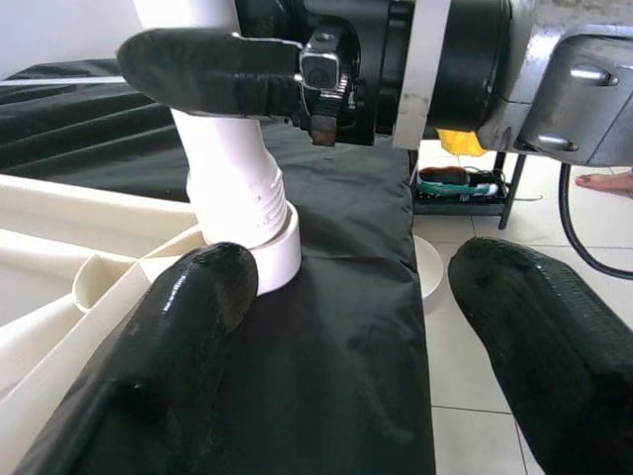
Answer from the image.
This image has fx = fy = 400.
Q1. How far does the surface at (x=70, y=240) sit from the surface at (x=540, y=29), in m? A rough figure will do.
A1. 0.26 m

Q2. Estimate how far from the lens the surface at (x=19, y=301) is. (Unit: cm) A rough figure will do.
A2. 21 cm

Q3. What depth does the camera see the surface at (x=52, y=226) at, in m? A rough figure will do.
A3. 0.25 m

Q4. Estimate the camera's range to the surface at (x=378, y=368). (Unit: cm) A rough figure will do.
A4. 19 cm

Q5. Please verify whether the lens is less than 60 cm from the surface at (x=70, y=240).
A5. Yes

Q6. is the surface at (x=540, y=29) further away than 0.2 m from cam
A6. No

